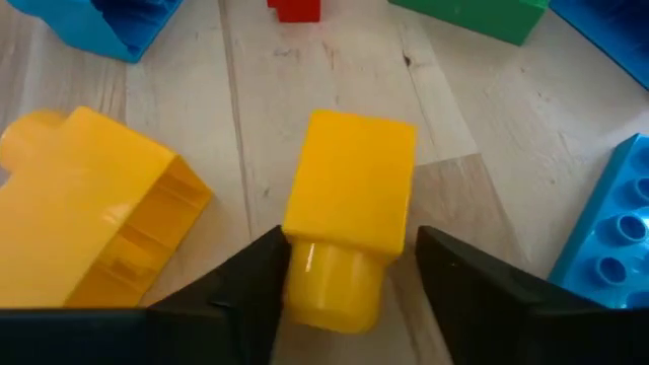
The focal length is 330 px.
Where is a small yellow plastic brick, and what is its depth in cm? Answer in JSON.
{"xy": [347, 217], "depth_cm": 8.6}
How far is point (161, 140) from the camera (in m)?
0.13
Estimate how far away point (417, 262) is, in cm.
10.7
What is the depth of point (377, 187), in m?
0.09
